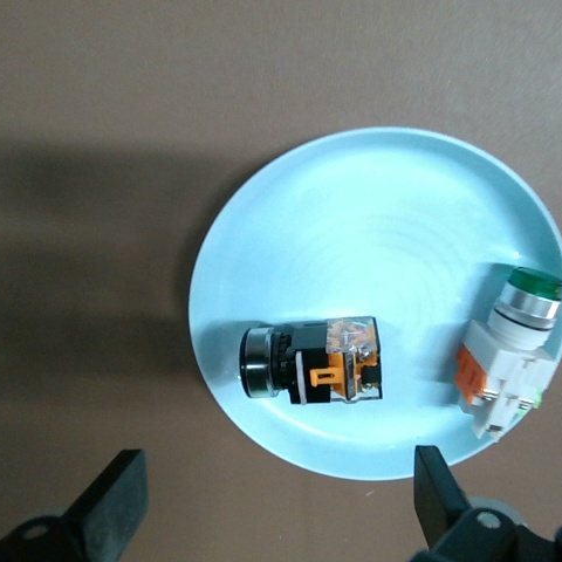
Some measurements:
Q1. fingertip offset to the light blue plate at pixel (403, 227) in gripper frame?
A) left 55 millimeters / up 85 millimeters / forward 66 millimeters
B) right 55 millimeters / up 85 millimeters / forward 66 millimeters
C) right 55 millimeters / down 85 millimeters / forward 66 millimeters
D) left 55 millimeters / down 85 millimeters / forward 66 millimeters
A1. B)

